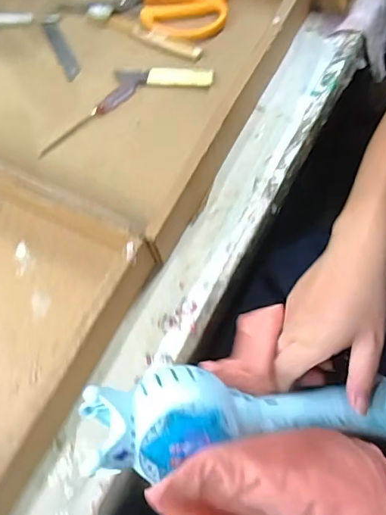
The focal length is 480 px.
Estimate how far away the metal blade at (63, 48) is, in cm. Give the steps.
Edge pixels: (47, 22), (75, 78)
True size ≈ 6.8 cm
Size in the image = √((75 - 47)² + (78 - 22)²) = 63 px
Distance from the camera = focal length · true size / size in the image = 480 · 6.8 / 63 = 51.8 cm
